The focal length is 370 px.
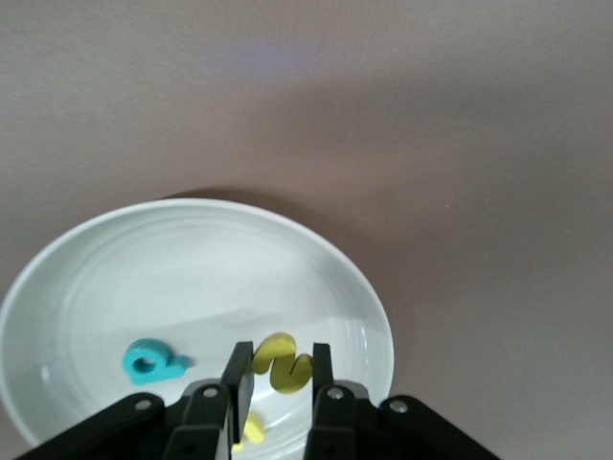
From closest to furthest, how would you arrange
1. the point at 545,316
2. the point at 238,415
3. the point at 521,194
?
the point at 238,415 < the point at 521,194 < the point at 545,316

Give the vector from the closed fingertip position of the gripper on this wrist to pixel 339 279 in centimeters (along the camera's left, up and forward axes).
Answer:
(-2.6, 3.5, 2.5)

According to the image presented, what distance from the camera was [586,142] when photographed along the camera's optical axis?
19.1 centimetres

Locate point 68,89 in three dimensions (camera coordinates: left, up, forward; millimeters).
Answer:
(107, 63, 163)

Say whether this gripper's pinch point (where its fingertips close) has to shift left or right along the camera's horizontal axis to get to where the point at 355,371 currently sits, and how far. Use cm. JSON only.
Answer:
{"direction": "right", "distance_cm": 3.8}

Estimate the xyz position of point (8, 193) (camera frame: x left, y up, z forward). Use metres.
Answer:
(0.144, 0.018, 0.176)

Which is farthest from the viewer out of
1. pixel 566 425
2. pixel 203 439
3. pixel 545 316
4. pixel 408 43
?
pixel 566 425

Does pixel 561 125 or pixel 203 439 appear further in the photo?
pixel 561 125

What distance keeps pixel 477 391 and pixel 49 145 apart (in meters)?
0.284

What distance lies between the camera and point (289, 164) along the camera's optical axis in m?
0.182

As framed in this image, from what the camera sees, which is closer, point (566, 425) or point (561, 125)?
point (561, 125)

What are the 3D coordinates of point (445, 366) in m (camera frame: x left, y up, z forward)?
(-0.087, -0.086, 0.235)

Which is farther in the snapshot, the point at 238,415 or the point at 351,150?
the point at 351,150

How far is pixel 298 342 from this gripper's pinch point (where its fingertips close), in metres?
0.047

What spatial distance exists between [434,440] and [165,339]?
15.6 cm

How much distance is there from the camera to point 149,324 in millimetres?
200

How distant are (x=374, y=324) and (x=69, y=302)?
0.515 ft

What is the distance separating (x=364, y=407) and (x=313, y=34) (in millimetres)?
151

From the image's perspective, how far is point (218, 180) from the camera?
18.2 cm

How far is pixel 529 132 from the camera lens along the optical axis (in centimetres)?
18.7

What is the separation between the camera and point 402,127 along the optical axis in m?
0.180

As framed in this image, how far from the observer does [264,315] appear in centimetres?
20.3

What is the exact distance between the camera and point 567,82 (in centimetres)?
18.0

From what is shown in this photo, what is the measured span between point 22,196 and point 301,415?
0.636 ft

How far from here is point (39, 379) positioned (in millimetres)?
195

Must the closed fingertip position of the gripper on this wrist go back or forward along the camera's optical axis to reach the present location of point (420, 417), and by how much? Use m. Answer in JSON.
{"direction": "back", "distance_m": 0.060}

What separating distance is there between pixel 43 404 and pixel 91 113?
15.8 cm
